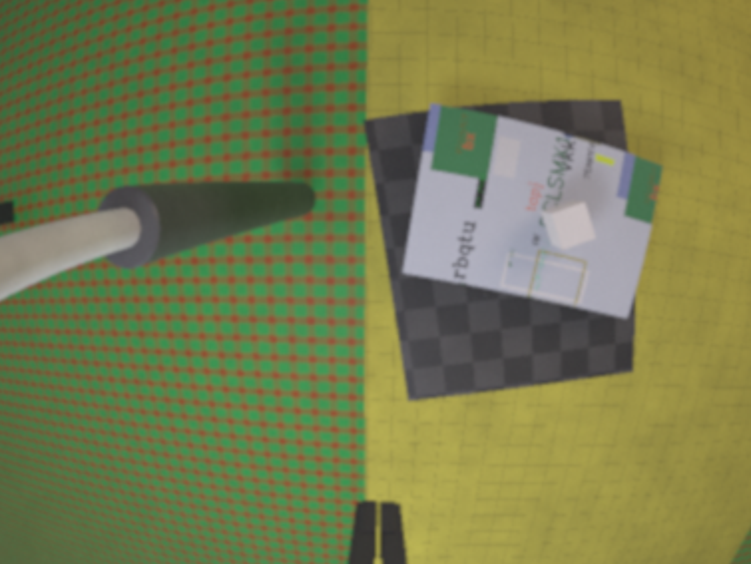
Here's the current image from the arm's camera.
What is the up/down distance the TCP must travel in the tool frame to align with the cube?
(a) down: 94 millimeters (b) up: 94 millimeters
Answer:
b
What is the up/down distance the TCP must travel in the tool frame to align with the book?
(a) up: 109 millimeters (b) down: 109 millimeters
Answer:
a
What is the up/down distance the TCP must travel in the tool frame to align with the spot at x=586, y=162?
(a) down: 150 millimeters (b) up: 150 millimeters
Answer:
b
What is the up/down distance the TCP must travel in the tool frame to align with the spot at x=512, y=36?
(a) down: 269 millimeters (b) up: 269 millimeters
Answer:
b
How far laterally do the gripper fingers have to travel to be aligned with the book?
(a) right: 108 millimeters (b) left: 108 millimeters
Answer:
a
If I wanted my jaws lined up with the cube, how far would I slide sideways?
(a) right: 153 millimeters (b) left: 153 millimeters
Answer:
a
